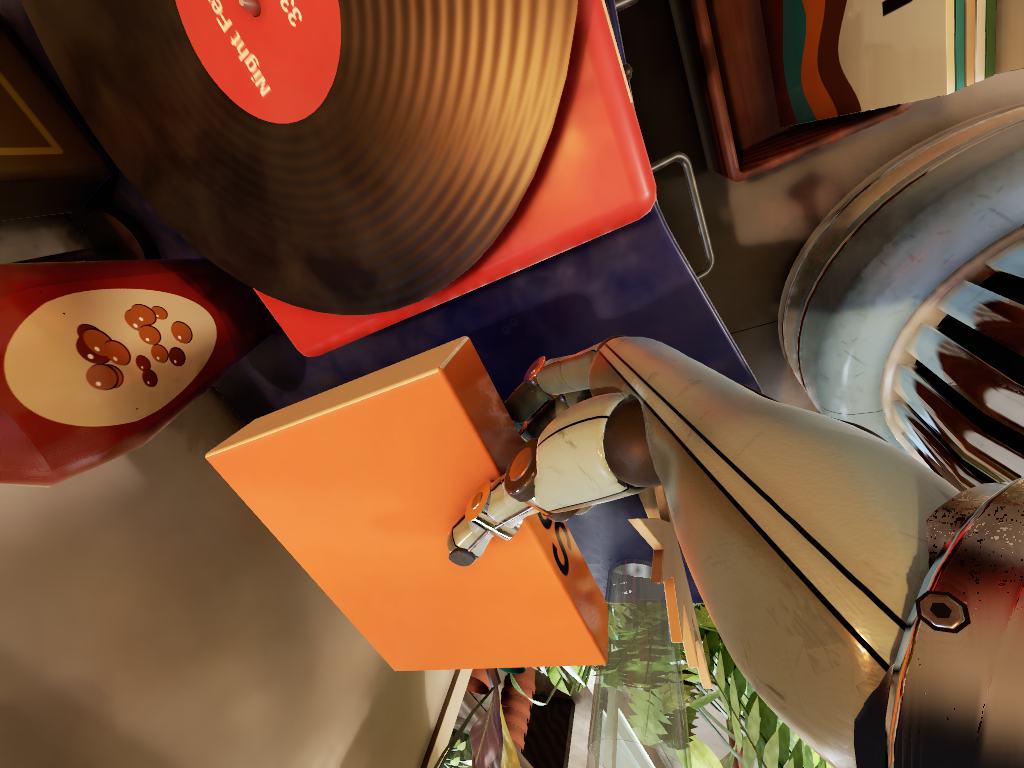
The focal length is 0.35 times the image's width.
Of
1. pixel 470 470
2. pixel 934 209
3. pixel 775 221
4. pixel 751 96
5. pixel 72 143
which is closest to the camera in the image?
pixel 470 470

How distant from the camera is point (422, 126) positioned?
0.616 feet

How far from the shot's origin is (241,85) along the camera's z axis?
0.661 ft

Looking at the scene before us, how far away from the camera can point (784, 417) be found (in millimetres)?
70

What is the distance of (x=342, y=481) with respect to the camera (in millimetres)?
189

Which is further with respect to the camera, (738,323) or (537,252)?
(738,323)

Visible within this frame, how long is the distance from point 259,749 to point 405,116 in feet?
2.115

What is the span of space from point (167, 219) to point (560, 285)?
0.878 ft

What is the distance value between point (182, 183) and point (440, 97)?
0.180 meters

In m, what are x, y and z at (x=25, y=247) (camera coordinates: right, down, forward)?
(-0.473, -0.133, 0.384)

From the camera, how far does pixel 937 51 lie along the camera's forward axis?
0.927 ft

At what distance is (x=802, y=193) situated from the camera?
592mm

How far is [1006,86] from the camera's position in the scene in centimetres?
48.6

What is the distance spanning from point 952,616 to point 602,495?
7.8cm

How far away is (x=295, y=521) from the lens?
0.212 meters

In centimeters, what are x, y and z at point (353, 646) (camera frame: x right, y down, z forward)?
(-23.1, 38.2, 57.4)

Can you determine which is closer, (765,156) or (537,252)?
(537,252)

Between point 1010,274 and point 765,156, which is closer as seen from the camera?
point 1010,274

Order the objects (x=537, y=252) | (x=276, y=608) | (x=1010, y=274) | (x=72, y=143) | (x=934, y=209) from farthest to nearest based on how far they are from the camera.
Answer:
(x=276, y=608)
(x=934, y=209)
(x=1010, y=274)
(x=72, y=143)
(x=537, y=252)

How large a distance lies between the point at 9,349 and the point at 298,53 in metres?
0.228

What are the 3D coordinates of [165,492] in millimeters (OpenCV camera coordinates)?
(-378, 118, 431)

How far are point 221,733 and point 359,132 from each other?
1.953 ft

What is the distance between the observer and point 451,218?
20.6cm
